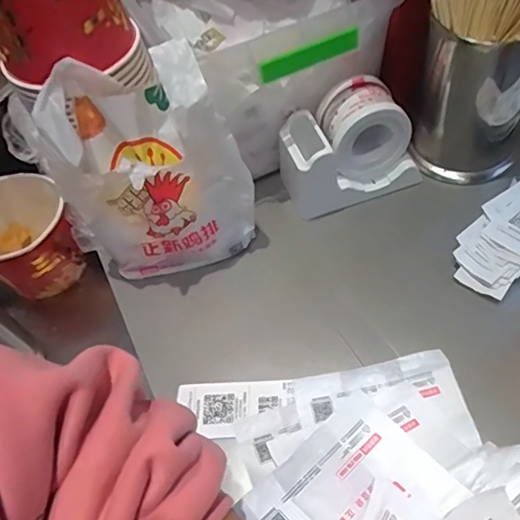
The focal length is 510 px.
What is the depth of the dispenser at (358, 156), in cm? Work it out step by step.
Edge pixels: (280, 169), (411, 123)
Real size ~ 15.6 cm
Size in the image = sqrt((411 - 280)**2 + (169 - 123)**2) = 139 px
Distance from the camera = focal length * real size / size in the image = 510 * 15.6 / 139 = 57.2 cm
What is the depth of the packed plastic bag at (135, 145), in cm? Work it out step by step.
Edge pixels: (64, 59), (168, 274)
Real size ~ 23.8 cm
Size in the image = sqrt((168 - 64)**2 + (274 - 59)**2) = 239 px
Distance from the camera = focal length * real size / size in the image = 510 * 23.8 / 239 = 50.8 cm
